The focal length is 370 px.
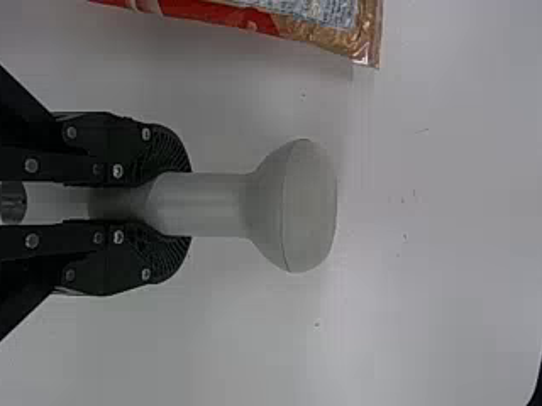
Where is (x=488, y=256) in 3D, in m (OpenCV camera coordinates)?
(0.205, 0.051, 0.328)

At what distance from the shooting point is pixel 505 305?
343 mm

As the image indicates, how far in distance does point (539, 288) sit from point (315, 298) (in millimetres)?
260

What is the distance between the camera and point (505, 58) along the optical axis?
30.7cm

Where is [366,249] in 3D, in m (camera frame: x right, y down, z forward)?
(0.076, 0.037, 0.285)

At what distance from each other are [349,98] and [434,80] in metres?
0.08

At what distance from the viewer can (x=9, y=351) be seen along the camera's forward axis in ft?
0.72

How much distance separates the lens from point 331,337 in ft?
0.93

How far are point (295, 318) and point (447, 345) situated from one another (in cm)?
16.1

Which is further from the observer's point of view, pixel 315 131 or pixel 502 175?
pixel 502 175

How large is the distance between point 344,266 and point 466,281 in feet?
0.43

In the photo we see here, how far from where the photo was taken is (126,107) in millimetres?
222

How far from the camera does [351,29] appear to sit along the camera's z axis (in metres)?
0.23

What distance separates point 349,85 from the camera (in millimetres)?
264

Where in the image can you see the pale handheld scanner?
[300, 205]

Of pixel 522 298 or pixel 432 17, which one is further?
pixel 522 298

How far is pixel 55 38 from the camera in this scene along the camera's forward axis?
0.21 meters

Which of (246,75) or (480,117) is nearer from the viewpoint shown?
(246,75)
